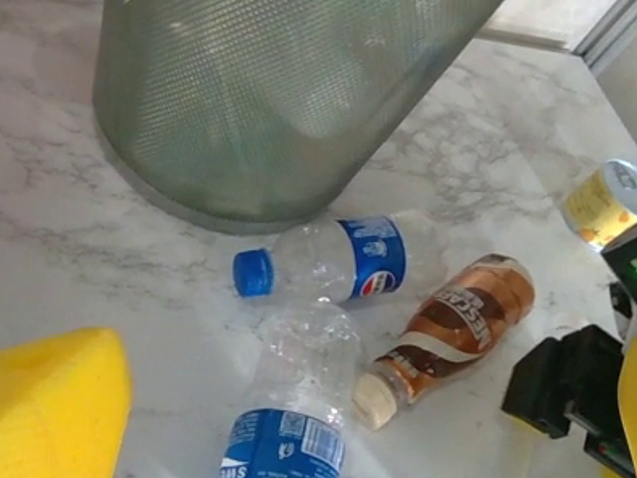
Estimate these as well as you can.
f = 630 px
An arm moving in from the image's right side grabs the first object it reaches horizontally. Which is it, the brown-label bottle at <453, 323> or the bigger blue-label bottle at <283, 452>?
Answer: the brown-label bottle
Which side of the brown-label bottle at <453, 323>, right or left, should a spoon go if it must sit between the brown-label bottle at <453, 323> and the bigger blue-label bottle at <283, 452> in the picture?
Answer: left
